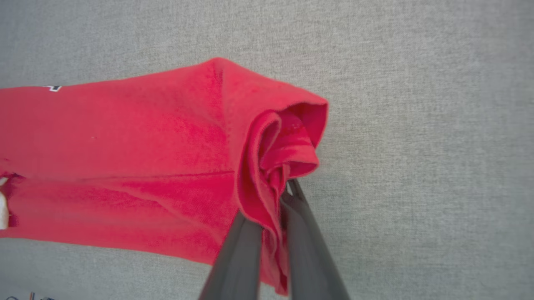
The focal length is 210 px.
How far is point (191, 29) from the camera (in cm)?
15.5
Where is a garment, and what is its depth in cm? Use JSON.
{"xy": [139, 155], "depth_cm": 15.5}
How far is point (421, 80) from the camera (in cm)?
12.3
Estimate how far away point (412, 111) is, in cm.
12.4
